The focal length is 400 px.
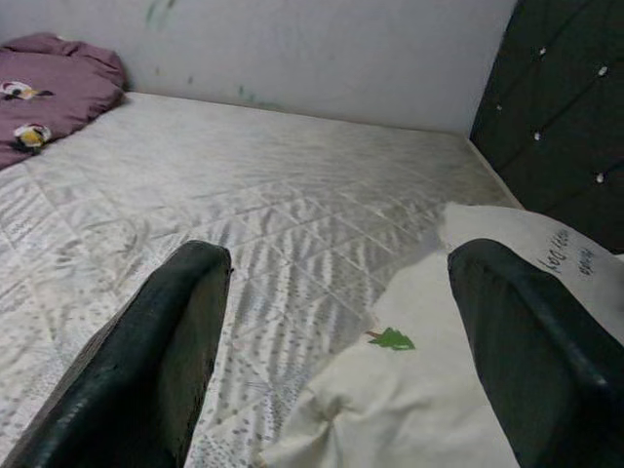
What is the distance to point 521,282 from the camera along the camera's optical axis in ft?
0.25

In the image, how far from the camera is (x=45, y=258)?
671 mm

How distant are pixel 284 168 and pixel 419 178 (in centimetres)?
37.4

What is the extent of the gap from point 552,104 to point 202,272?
1112 millimetres

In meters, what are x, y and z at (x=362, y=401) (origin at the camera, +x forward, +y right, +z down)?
(0.394, 0.051, 0.169)

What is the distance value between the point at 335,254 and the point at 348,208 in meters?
0.19

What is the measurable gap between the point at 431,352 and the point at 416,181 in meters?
0.73

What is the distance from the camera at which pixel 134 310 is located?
0.07 m

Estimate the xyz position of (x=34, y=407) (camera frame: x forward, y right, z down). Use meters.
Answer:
(0.463, -0.321, 0.204)

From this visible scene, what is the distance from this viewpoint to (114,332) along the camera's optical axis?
0.205 ft

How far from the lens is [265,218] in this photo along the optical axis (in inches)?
33.14

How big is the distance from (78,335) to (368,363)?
15.91 inches

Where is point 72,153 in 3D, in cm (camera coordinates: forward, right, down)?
(98.1, -58.9, -19.1)

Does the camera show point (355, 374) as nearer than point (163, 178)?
Yes

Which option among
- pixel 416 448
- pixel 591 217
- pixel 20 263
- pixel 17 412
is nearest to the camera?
pixel 416 448

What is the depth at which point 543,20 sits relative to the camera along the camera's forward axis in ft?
3.40

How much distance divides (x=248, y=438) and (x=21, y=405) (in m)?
0.27

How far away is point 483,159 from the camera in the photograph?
1256mm

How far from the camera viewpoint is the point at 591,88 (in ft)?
2.75

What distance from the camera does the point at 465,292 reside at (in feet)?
0.32

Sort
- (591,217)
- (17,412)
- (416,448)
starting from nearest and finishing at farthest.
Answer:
(416,448) → (17,412) → (591,217)

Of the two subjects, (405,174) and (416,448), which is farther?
(405,174)

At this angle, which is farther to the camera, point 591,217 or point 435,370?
point 591,217
